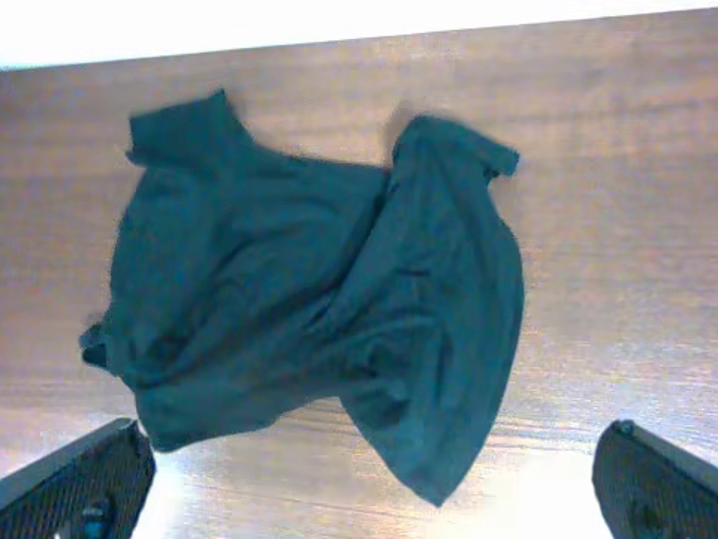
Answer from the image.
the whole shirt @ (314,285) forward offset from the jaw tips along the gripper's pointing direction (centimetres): 36.8
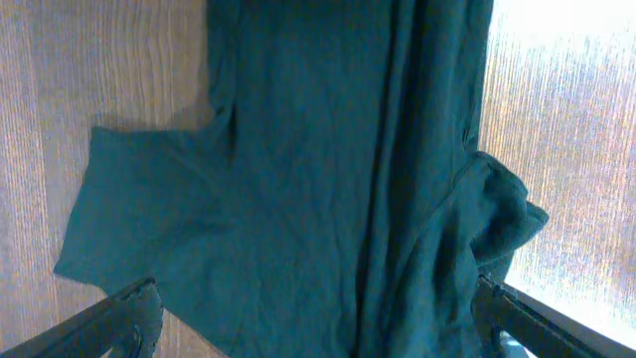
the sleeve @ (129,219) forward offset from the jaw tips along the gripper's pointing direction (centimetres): 14.3
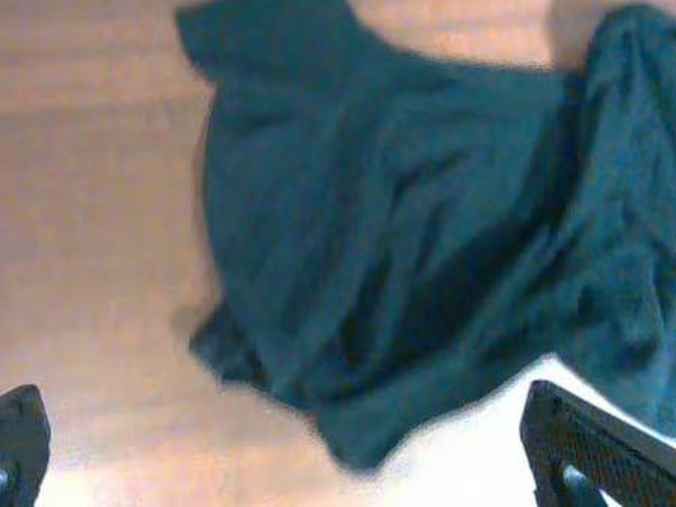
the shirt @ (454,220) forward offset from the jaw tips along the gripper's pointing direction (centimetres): 29.3
